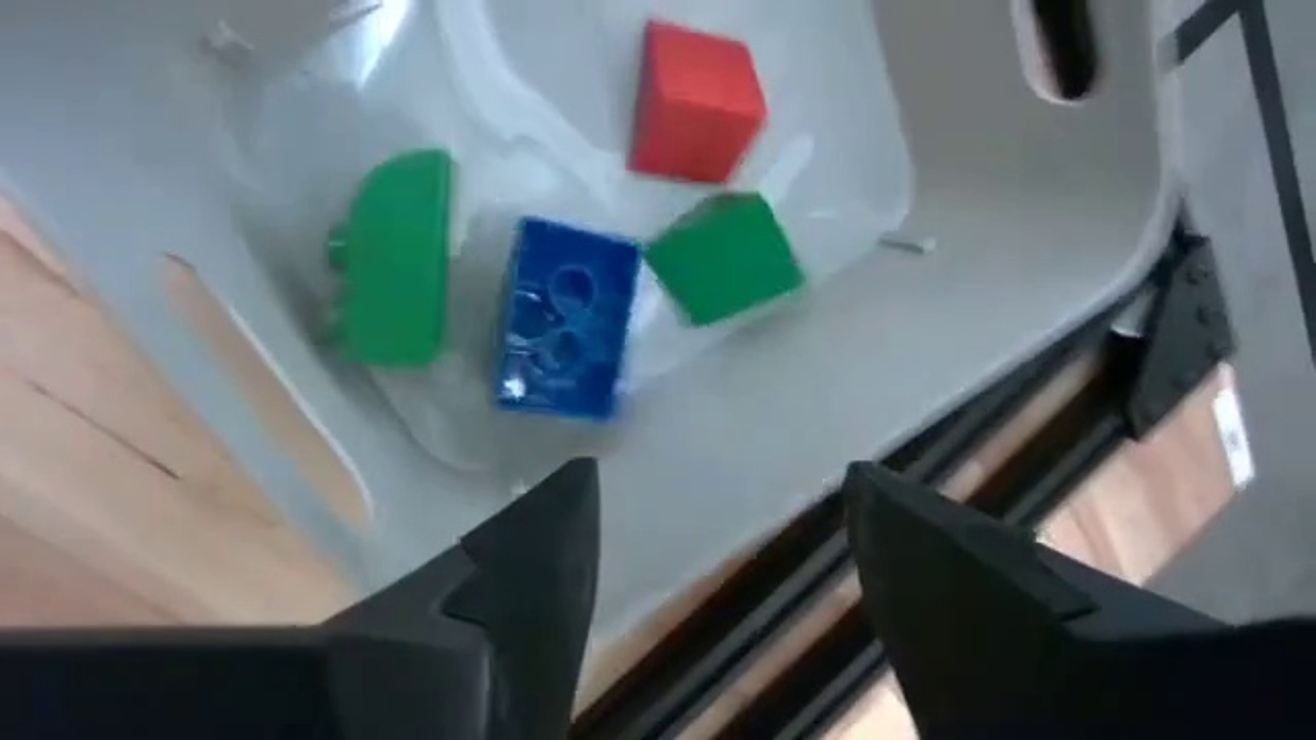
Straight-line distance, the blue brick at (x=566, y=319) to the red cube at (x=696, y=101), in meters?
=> Approximately 0.065 meters.
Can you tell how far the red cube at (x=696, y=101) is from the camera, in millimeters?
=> Approximately 169 millimeters.
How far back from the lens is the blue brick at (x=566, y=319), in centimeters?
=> Approximately 16.2 centimeters.
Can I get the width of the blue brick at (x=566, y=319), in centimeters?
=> Approximately 3.1 centimeters.
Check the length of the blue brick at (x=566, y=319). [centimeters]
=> Approximately 4.5 centimeters.
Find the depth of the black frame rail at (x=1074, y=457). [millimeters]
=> Approximately 277 millimeters.
